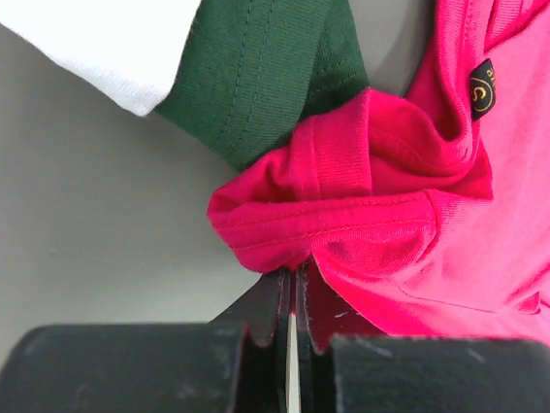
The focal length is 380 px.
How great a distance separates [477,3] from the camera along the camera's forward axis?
13.7 cm

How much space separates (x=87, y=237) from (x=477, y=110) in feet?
0.499

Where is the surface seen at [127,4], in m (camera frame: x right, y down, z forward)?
(-0.031, -0.043, 0.082)

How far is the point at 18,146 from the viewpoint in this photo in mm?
111

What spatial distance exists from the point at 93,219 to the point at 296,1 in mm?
92

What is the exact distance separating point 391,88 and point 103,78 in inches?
4.15

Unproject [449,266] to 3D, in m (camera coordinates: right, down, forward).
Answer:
(0.092, 0.032, 0.195)

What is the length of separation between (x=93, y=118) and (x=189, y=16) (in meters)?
0.048

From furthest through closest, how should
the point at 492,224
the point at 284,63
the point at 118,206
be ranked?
the point at 492,224
the point at 118,206
the point at 284,63

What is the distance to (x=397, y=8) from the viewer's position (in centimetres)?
13.5

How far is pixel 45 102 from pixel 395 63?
0.119 m

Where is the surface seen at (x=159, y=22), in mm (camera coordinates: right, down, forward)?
(-26, -41, 85)

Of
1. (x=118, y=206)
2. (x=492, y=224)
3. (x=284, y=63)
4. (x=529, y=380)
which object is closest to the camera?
(x=529, y=380)

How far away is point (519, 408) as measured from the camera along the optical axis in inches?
1.12

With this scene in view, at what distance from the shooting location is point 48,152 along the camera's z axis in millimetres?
114

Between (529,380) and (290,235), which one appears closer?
(529,380)

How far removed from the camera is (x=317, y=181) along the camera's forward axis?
0.120 meters

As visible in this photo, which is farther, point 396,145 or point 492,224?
point 492,224

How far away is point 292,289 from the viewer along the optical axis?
0.336 ft

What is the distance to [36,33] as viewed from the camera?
0.080m

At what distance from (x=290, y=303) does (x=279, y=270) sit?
25mm

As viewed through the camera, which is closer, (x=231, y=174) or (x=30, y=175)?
(x=30, y=175)

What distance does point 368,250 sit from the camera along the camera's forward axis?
0.132 m
